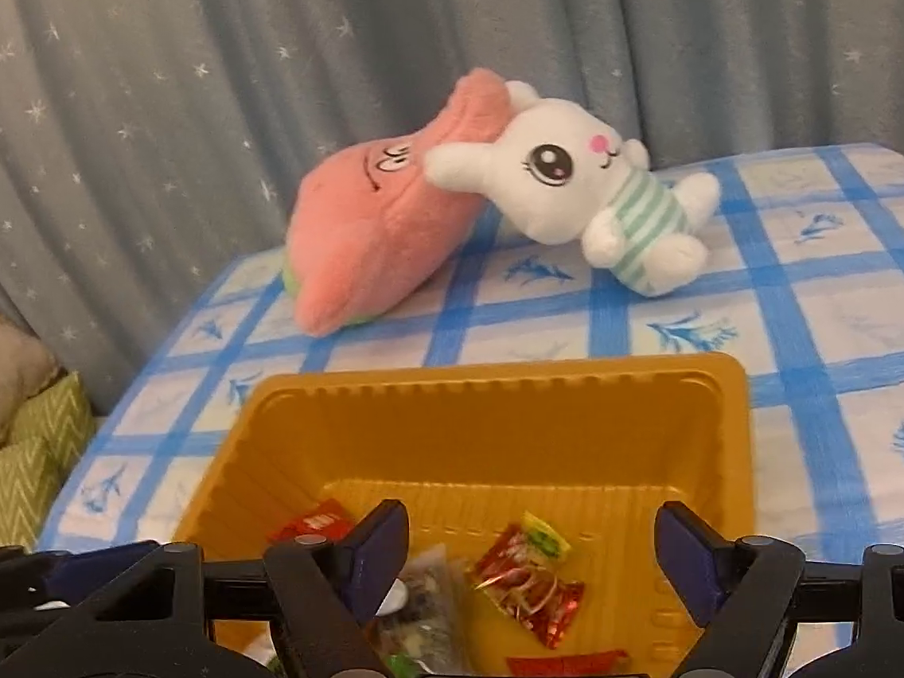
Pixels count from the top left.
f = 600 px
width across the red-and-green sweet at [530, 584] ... 4.9cm
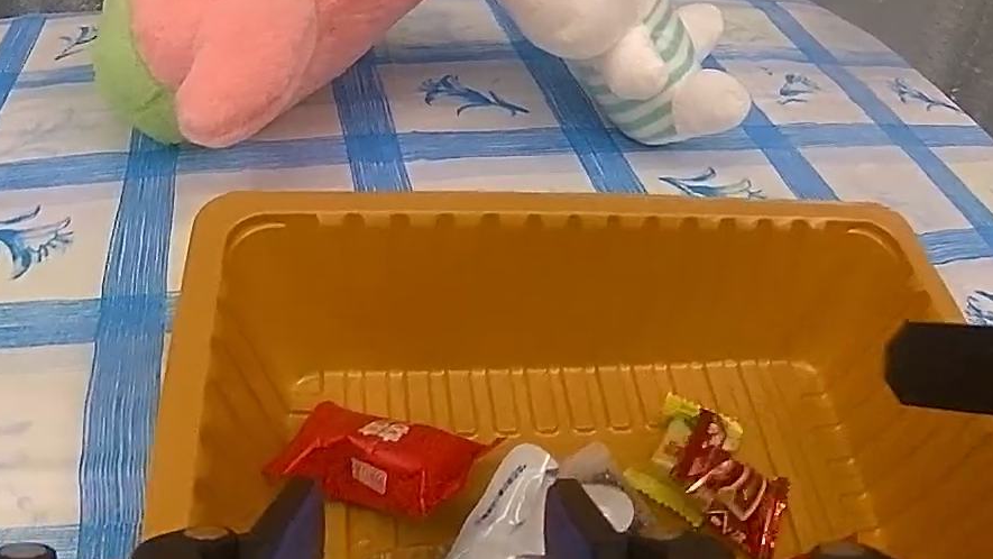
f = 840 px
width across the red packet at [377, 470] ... 2.9cm
